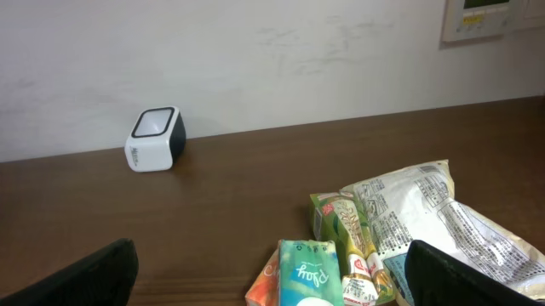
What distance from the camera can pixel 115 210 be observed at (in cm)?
43.3

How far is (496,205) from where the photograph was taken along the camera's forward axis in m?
0.334

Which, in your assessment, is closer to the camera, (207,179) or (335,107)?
(207,179)

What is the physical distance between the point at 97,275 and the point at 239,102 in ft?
1.839

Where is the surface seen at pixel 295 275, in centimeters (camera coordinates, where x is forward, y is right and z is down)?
(22.4, 2.0, 10.1)

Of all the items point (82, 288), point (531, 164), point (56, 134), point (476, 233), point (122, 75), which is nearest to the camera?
point (82, 288)

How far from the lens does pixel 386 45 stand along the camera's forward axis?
552mm

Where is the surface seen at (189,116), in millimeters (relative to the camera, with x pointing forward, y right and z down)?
(633, -185, -81)

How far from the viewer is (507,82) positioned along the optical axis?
0.584 metres

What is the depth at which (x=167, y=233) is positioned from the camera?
0.370 m

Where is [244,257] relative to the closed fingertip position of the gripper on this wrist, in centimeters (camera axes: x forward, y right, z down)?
(22.1, -2.9, 8.7)

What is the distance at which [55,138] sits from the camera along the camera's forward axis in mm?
661

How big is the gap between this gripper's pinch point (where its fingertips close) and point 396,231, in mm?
215

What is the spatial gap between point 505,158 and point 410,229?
10.98 inches

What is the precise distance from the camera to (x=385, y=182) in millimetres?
324

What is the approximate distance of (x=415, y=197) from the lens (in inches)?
10.95

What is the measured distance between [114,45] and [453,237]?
650mm

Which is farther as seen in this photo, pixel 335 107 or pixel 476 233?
pixel 335 107

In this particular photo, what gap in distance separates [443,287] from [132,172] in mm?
563

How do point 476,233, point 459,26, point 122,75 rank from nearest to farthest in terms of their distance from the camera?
point 476,233
point 459,26
point 122,75

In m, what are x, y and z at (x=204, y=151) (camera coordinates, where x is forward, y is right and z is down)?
(0.577, -0.136, -0.001)

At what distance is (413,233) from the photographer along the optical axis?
0.259 metres

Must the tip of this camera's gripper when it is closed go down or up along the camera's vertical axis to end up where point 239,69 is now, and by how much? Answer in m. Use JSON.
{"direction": "up", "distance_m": 0.210}

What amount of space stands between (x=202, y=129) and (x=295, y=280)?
487 millimetres

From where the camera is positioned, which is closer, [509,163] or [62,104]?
[509,163]

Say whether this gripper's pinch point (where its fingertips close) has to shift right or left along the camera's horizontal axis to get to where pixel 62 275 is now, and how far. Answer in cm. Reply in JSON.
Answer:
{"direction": "left", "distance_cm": 5.0}

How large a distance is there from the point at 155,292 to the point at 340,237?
0.663ft
